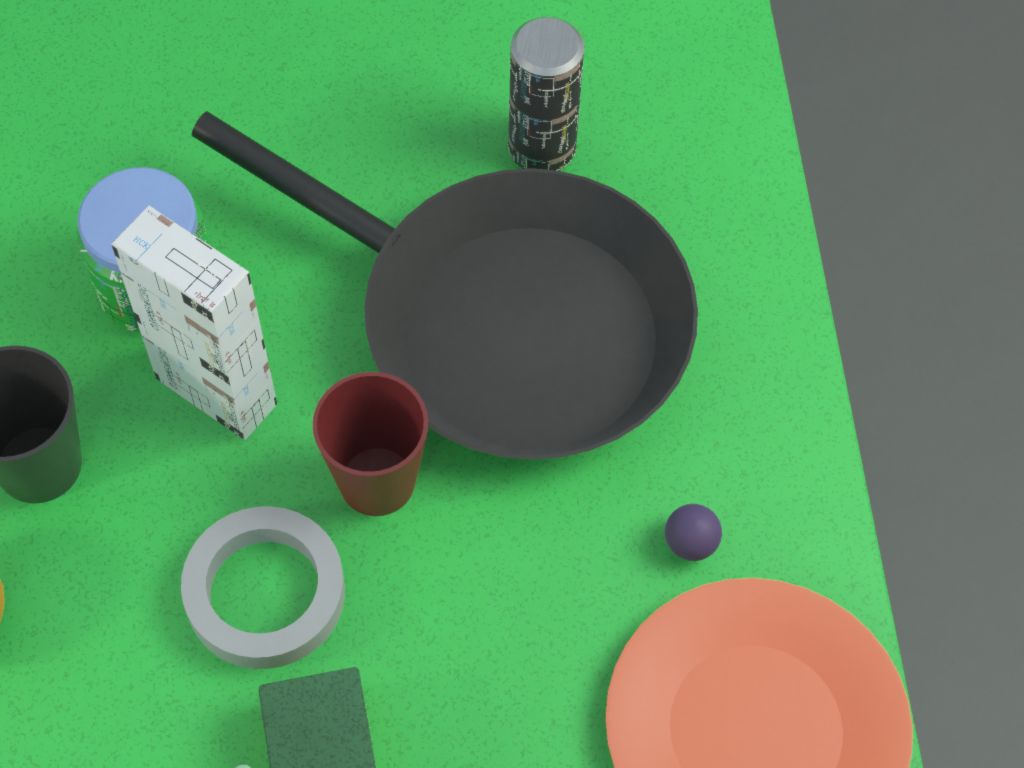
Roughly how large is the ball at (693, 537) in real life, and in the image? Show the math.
Physical size ≈ 3.8 cm
Edges: (693, 504), (693, 560)
Apparent size = 560 - 504 = 56 px
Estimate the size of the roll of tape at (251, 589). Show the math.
Physical size ≈ 10.9 cm
Edges: (183, 603), (342, 572)
Apparent size = sqrt((342 - 183)^2 + (603 - 572)^2) = 162 px
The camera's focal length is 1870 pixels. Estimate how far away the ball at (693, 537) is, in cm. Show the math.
Depth = focal length * physical size / apparent size = 1870 * 3.8 / 56 = 126.9 cm
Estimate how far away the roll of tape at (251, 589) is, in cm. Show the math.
Depth = focal length * physical size / apparent size = 1870 * 10.9 / 162 = 125.8 cm
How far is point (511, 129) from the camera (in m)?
1.423
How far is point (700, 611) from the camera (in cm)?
127.5
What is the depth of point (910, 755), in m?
1.227
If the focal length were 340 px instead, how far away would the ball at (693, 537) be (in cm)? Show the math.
Depth = focal length * physical size / apparent size = 340 * 3.8 / 56 = 23.1 cm
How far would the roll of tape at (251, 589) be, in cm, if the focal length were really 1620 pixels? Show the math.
Depth = focal length * physical size / apparent size = 1620 * 10.9 / 162 = 109.0 cm
